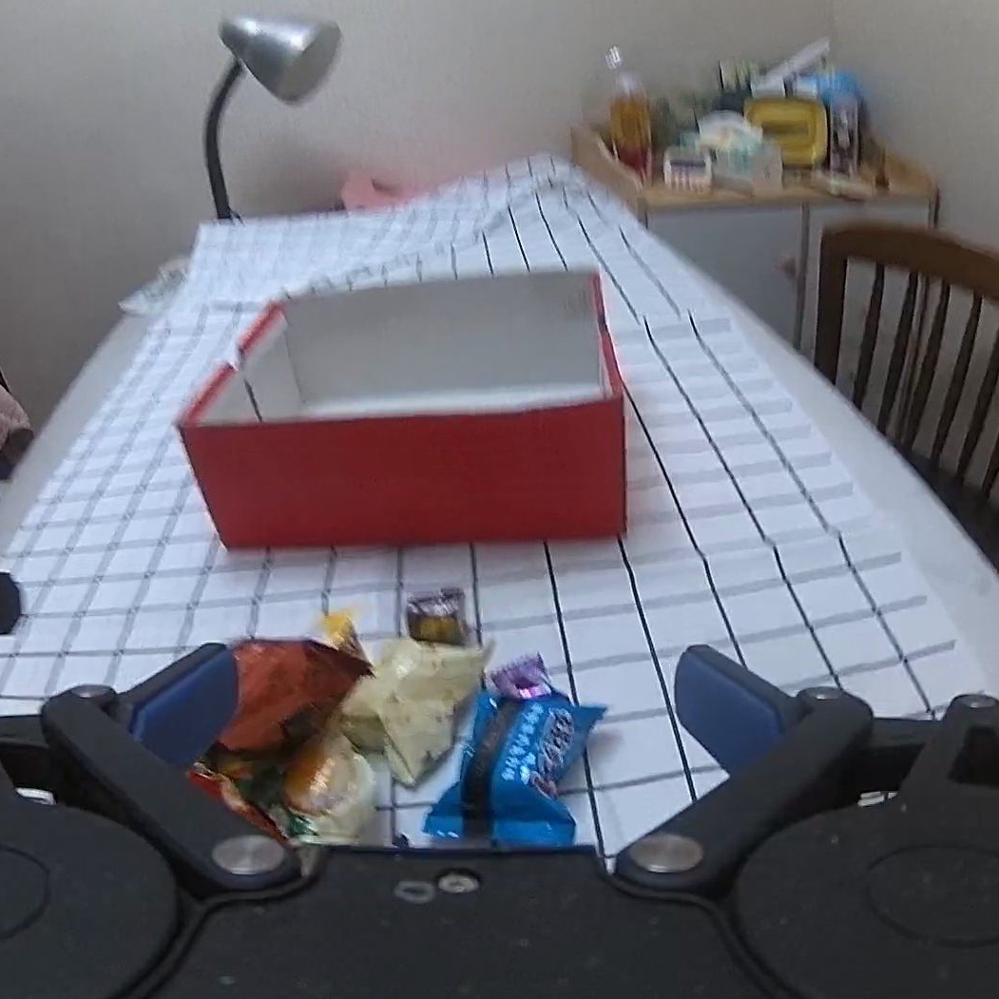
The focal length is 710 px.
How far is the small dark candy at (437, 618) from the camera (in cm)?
39.6
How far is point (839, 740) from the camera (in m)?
0.07
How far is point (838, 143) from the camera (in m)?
1.09
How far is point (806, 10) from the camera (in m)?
1.09
